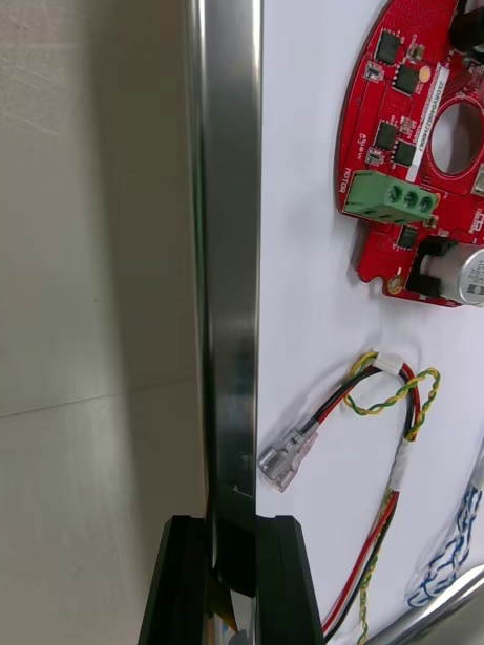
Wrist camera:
From where this photo was taken, how far away is the light table near 303,275? (Unit: cm) Don't use digits.
Fifteen centimetres.
Quick one: the spot at pixel 332,145 or the spot at pixel 38,323, which is farther out from the camera?
The spot at pixel 332,145.
Which one is more distant from the lens: the spot at pixel 163,425 or the spot at pixel 132,242?
The spot at pixel 163,425.
Between the spot at pixel 139,435 and the spot at pixel 324,512, which is nearer the lens?
The spot at pixel 139,435.
Quick check: how far is the spot at pixel 132,242 from the light table near 303,275? (Unit: cm) Don't use digits.
Six centimetres.
